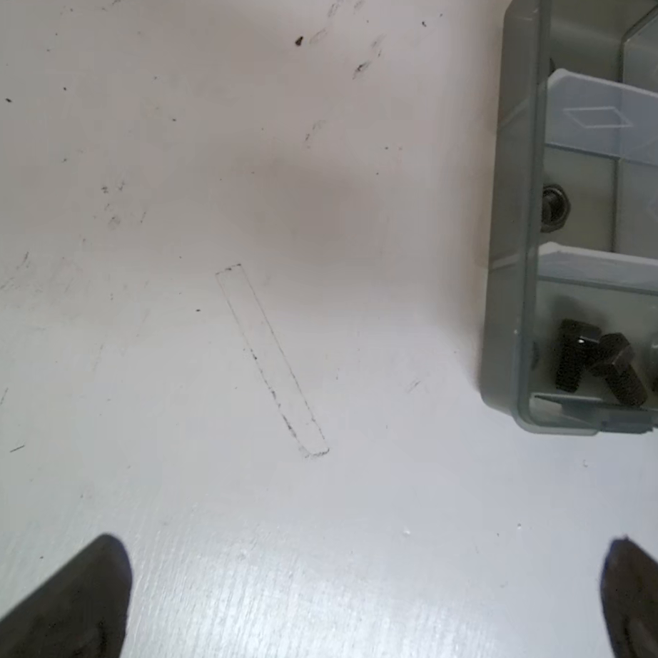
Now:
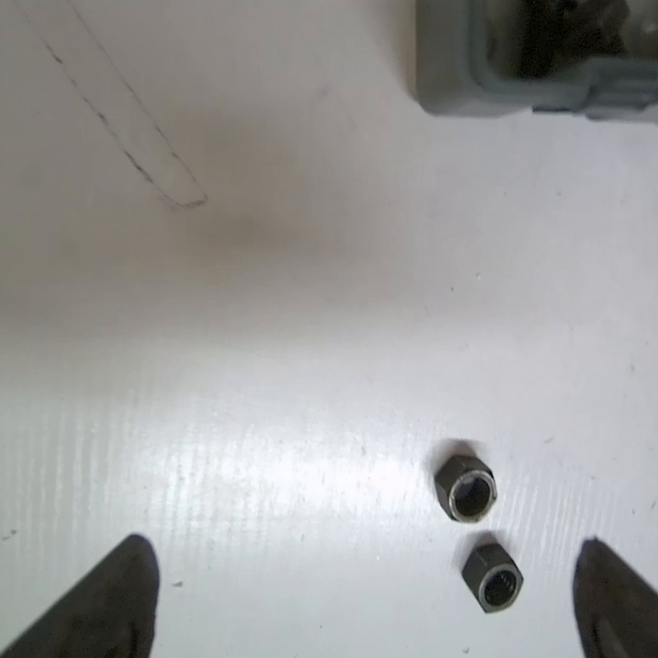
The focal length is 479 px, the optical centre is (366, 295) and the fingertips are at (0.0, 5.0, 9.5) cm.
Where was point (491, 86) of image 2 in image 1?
[532, 419]
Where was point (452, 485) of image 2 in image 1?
out of view
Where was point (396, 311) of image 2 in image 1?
[452, 548]
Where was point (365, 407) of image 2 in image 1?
[422, 626]
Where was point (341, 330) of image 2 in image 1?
[409, 558]
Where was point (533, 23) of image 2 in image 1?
[566, 350]
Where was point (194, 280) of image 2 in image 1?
[310, 508]
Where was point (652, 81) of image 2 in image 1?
[648, 422]
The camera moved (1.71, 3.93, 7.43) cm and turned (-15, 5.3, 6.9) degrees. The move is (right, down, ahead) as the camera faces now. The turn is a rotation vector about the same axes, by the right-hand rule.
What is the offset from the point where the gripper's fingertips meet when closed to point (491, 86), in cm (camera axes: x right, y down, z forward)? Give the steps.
In image 1: (532, 419)
Lens distortion: small, but non-square pixels can throw off triangulation
Depth ≈ 12.2 cm
Right of the camera ≈ 3.2 cm
Down from the camera ≈ -5.0 cm
Offset = (right, down, depth) - fingertips = (3.2, -5.0, 12.2) - (0.0, 5.0, 9.5) = (3.2, -10.0, 2.7) cm
Between the fingers? no
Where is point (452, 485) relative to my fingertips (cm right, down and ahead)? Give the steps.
In image 1: out of view, so can't triangulate
Depth ≈ 17.8 cm
Right of the camera ≈ 3.2 cm
Down from the camera ≈ 6.6 cm
Offset = (right, down, depth) - fingertips = (3.2, 6.6, 17.8) - (0.0, 5.0, 9.5) = (3.2, 1.6, 8.3) cm
Between the fingers? no
